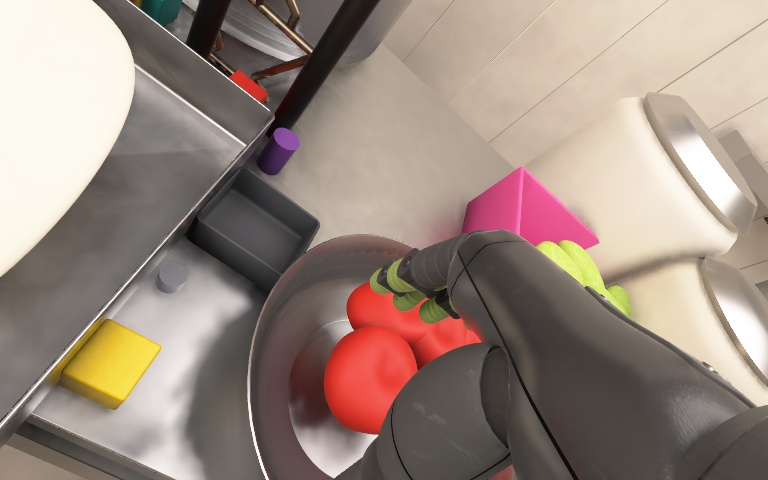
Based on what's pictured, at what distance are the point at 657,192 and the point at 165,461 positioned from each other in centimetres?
82.3

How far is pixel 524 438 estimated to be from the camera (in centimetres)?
7.7

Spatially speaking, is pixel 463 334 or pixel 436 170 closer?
pixel 463 334

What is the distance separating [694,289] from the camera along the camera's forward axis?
704 mm

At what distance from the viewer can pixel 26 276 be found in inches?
13.87

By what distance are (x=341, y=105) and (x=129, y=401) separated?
563 millimetres

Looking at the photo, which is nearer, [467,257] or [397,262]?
[467,257]

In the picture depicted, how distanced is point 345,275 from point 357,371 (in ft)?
0.627

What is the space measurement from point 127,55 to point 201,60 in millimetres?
101

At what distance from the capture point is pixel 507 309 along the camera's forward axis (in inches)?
3.95

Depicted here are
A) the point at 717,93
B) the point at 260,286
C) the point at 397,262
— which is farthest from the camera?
the point at 717,93

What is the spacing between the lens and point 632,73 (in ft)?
4.720

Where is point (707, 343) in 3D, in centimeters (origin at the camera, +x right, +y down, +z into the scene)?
(52.7, 16.9, 66.2)

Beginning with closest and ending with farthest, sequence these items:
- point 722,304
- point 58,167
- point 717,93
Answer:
1. point 58,167
2. point 722,304
3. point 717,93

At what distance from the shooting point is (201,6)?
488 millimetres

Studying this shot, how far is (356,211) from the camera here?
2.096ft

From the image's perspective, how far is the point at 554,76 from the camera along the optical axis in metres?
1.516

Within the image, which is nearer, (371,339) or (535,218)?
(371,339)

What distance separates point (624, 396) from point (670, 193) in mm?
807

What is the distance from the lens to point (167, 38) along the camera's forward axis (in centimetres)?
47.6

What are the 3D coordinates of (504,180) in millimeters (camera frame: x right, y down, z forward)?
(228, -112, 768)

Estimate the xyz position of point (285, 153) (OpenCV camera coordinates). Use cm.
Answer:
(-12.9, -11.3, 53.3)

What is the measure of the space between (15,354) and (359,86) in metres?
0.667
